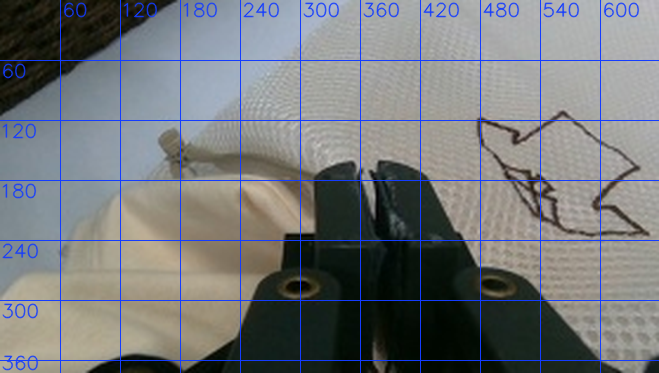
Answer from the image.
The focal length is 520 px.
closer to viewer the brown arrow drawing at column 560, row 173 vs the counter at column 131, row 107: the brown arrow drawing
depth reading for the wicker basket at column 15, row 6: 0.27 metres
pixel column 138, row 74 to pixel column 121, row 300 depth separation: 0.18 metres
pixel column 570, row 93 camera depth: 0.27 metres
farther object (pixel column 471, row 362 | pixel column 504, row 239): pixel column 504, row 239
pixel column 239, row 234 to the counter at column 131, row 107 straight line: 0.18 metres
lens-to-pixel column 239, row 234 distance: 0.15 metres
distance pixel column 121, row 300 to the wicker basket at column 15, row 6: 0.22 metres
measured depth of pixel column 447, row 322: 0.08 metres
